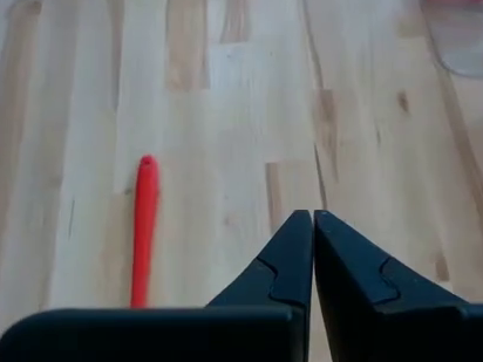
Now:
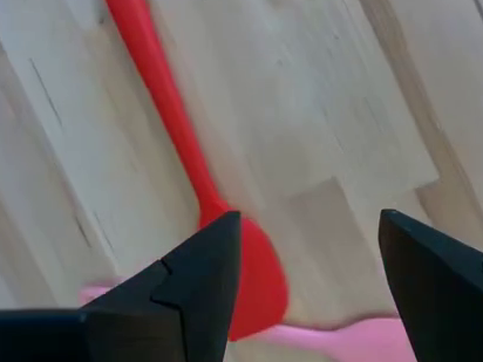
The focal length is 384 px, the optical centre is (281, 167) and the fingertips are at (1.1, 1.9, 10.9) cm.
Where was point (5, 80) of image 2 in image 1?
[49, 202]
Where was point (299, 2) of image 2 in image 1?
[239, 228]
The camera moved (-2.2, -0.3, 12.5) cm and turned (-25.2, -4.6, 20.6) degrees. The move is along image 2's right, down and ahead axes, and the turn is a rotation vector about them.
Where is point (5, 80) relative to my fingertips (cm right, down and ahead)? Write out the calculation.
In image 1: (49, 202)
Lens distortion: small
Corrected for the turn = (49, 202) rotated by (25.2, 4.6, -20.6) degrees = (83, 108)
Shift in x = 83 - 5 = 78 px
Pixels from centre = 83 - 281 = -198 px
Depth = (focal length * move right - pixels from centre * move ahead) / shift = (384 * (-2.2) - (-198) * 12.5) / 78 = (-844.8 - (-2475)) / 78 = 1630.2 / 78 = 20.9 cm
Right of the camera ~ -15.2 cm
Down from the camera ~ -4.8 cm
From the fingertips = (right, down, depth) - fingertips = (-15.2, -4.8, 20.9) - (1.1, 1.9, 10.9) = (-16.3, -6.7, 10.0) cm
Between the fingers? no
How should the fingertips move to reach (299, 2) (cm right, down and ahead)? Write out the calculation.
In image 1: (239, 228)
Lens distortion: small
Corrected for the turn = (239, 228) rotated by (25.2, 4.6, -20.6) degrees = (263, 65)
Shift in y = 65 - 2 = 63 px
Pixels from centre = 65 - 167 = -102 px
Depth = (focal length * move down - pixels from centre * move ahead) / shift = (384 * (-0.3) - (-102) * 12.5) / 63 = (-115.2 - (-1275)) / 63 = 1159.8 / 63 = 18.4 cm
Right of the camera = (x - centre x) * depth / focal length = (299 - 281) * 18.4 / 384 = 0.9 cm
Down from the camera = (y - centre y) * depth / focal length = (2 - 167) * 18.4 / 384 = -7.9 cm
From the fingertips = (right, down, depth) - fingertips = (0.9, -7.9, 18.4) - (1.1, 1.9, 10.9) = (-0.2, -9.8, 7.5) cm
Between the fingers? no
